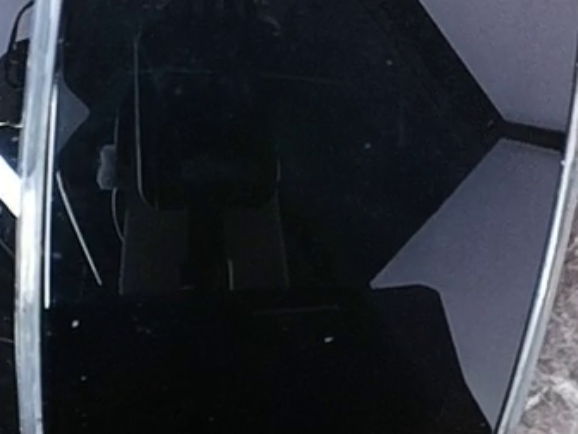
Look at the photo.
please estimate depth for the spot at pixel [351, 193]
Report lengths in inches. Answer: Its depth is about 3.2 in.
If I'm looking through this camera, how far away is the spot at pixel [553, 281], in inches? Answer: It's roughly 3.4 in from the lens.
Estimate the camera's range to the spot at pixel [141, 66]. Report lengths in inches. Answer: 3.0 in from the camera.
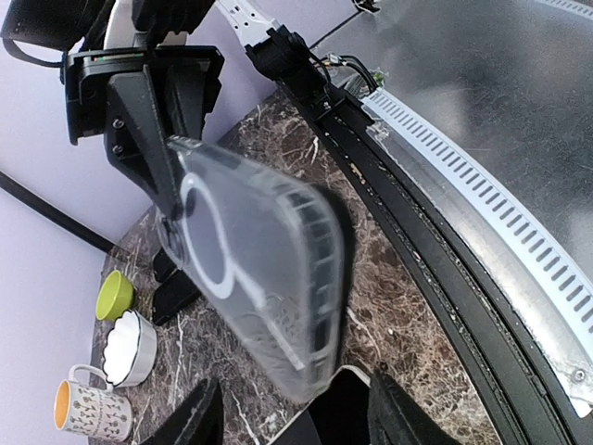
please estimate depth for the spot at pixel [140, 176]
Report lengths in inches. Answer: Its depth is about 6.4 in.
If I'm looking through this camera, how far away is the spot at pixel [168, 178], in inches? Answer: It's roughly 5.6 in from the lens.
Estimate the camera's range to the spot at pixel [447, 266]. Report lengths in inches. Answer: 10.4 in from the camera.
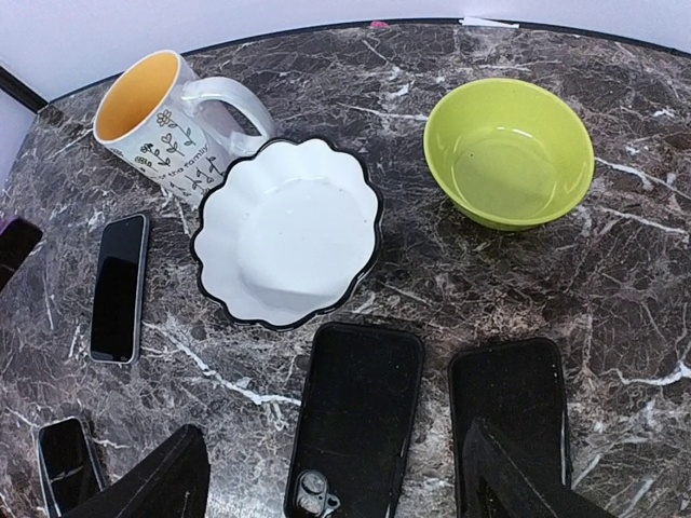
please estimate depth for the spot at pixel [347, 207]
Report lengths in inches. Answer: Its depth is about 10.5 in.
If I'm looking through this camera, how far away is the spot at pixel [133, 148], in inches? Answer: It's roughly 8.8 in from the lens.
Estimate the camera's range to the spot at pixel [592, 248]. Report lengths in inches. Answer: 8.7 in from the camera.
